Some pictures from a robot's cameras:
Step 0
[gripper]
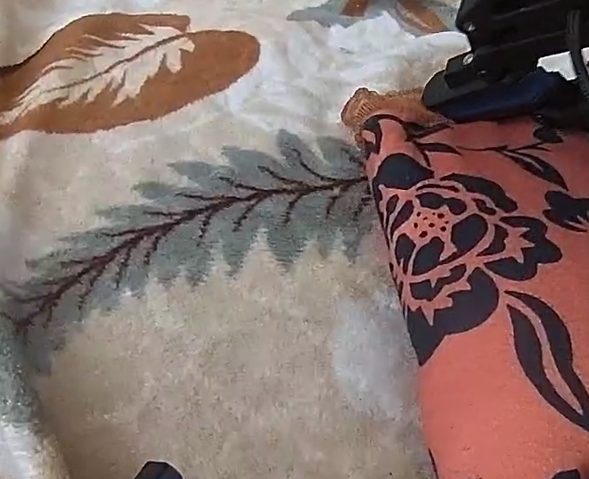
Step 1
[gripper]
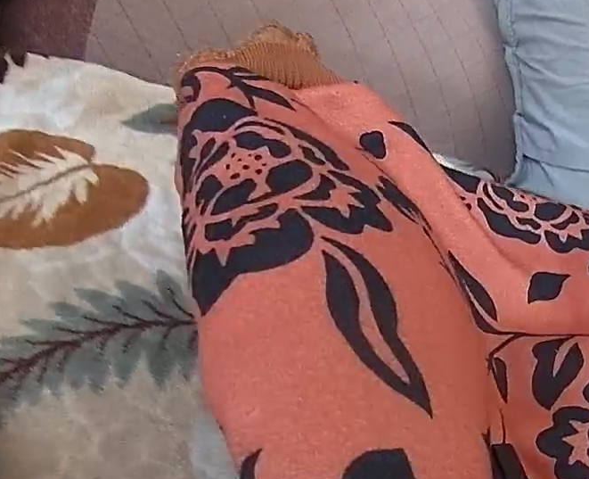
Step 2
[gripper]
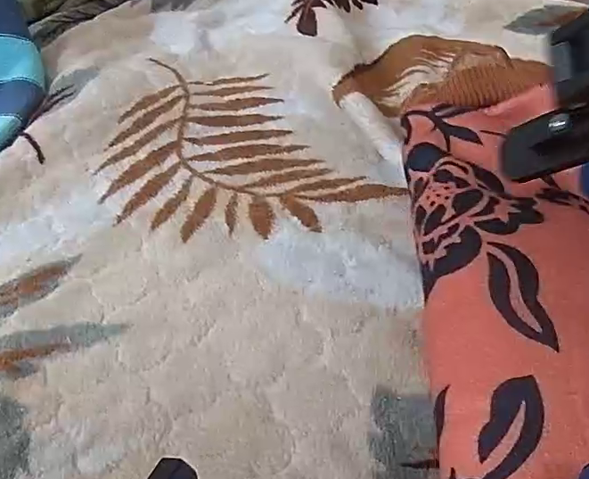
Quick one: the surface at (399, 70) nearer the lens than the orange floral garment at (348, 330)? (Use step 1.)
no

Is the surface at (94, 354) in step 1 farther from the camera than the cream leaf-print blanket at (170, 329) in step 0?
yes

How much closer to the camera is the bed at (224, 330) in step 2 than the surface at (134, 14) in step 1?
23.7cm

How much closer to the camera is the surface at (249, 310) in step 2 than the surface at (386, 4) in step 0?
11.8cm

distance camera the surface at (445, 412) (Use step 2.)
13.5cm

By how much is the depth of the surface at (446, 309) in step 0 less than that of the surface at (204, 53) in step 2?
23.2cm

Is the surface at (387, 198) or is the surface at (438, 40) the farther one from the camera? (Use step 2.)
the surface at (438, 40)

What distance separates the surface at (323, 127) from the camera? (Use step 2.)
30.1cm

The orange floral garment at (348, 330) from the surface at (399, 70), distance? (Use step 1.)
47.8cm

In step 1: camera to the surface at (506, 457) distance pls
10.0cm

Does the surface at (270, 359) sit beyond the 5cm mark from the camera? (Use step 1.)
yes

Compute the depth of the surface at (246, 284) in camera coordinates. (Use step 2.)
21.9cm

